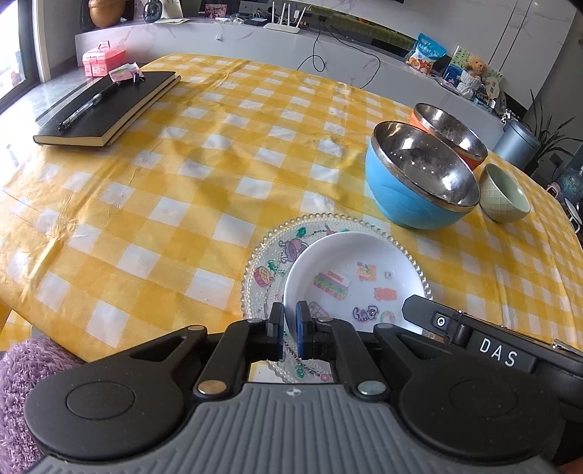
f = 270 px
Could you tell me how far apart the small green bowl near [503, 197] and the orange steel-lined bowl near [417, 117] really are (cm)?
around 15.8 centimeters

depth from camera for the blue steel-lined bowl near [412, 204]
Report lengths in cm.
around 21.4 centimeters

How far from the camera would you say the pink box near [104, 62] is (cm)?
around 109.6 centimeters

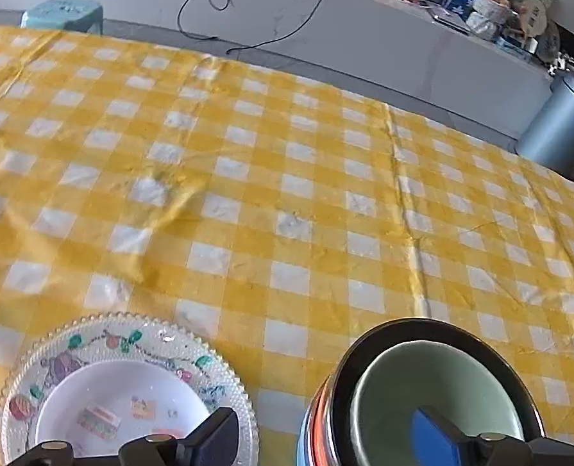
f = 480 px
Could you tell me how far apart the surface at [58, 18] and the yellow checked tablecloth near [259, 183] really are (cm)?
around 106.5 centimeters

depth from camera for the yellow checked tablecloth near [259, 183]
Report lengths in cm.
around 43.1 centimeters

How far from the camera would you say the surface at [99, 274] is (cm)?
around 31.5 centimeters

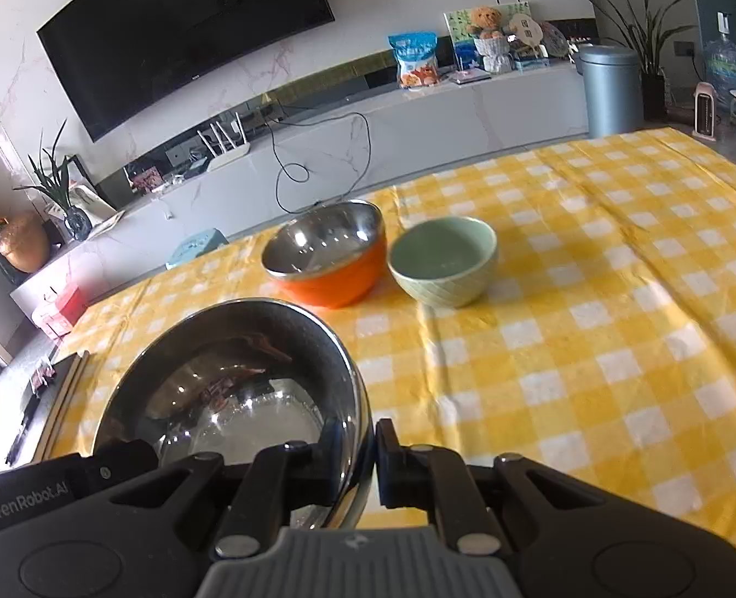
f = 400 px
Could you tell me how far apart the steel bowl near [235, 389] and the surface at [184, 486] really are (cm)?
around 10.9 centimeters

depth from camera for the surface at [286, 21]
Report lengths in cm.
around 131.9 centimeters

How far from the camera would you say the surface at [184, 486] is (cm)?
around 7.0 centimeters

